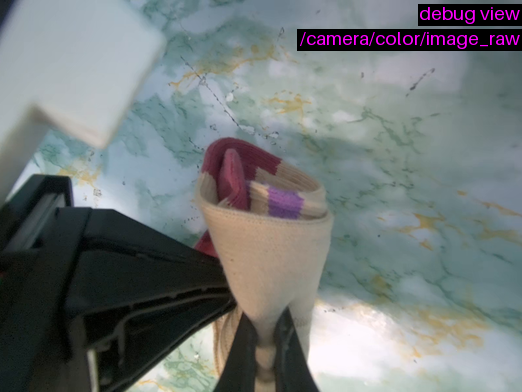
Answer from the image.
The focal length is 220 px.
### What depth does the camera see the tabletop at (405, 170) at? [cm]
10.8

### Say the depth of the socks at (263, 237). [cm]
7.5

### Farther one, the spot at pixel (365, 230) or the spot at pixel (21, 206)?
spot at pixel (365, 230)

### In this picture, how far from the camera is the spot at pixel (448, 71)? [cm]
9.8

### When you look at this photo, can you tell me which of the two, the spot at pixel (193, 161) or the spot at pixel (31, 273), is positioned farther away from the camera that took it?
spot at pixel (193, 161)

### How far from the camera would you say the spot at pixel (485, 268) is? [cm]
10.1

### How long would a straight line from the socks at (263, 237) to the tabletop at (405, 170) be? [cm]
8.1

